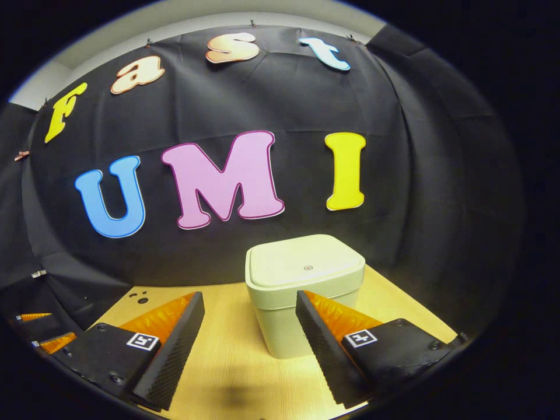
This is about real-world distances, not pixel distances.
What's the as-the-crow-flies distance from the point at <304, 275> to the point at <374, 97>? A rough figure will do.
763 millimetres
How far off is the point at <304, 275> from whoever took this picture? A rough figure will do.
264 millimetres
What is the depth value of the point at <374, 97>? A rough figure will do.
545 millimetres
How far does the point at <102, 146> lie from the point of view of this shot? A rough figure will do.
391 millimetres
